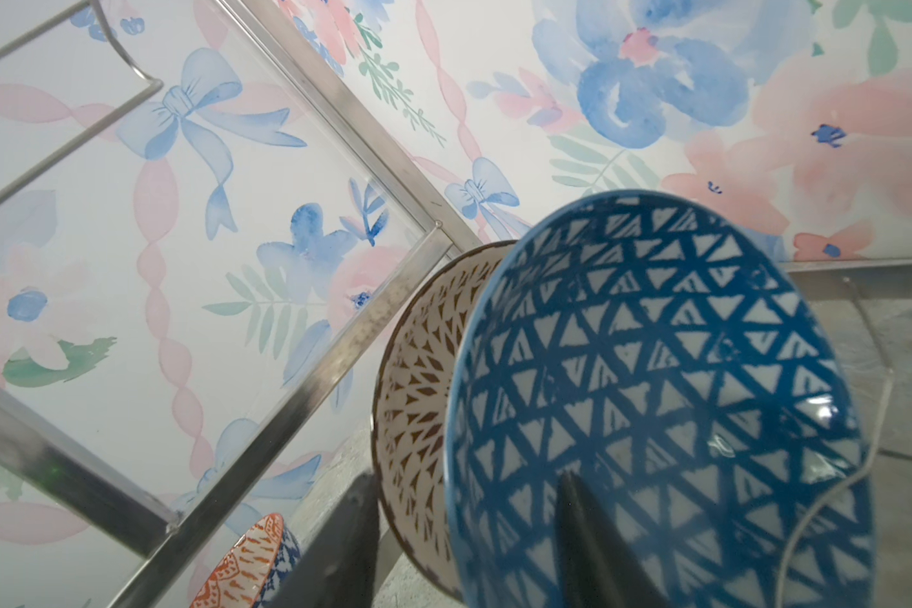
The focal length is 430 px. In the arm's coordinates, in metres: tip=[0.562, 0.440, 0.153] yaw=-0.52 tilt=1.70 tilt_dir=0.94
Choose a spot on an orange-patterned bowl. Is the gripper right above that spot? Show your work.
Orange-patterned bowl: pixel (243, 582)
Where the gripper would land: (461, 499)
Offset right in the picture ≈ -0.313 m
Offset up in the picture ≈ 0.196 m (measured in the arm's xy plane; from this camera angle, the point appears below the landing spot)
Picture right, in the arm's axes = (cos(yaw), sin(yaw)) = (cos(-0.52), sin(-0.52)) = (0.868, -0.497)
Picture up, in the arm's axes = (-sin(yaw), cos(yaw)) = (0.497, 0.868)
Move = offset right × picture right + offset up × picture up = -0.313 × (0.868, -0.497) + 0.196 × (0.497, 0.868) = (-0.174, 0.326) m
New position = tip + move = (0.562, 0.440) + (-0.174, 0.326) = (0.388, 0.766) m
Length of the move = √((-0.174)² + 0.326²) = 0.370 m
Lined up (within 0.02 m)? 0.370 ≥ 0.02, so no
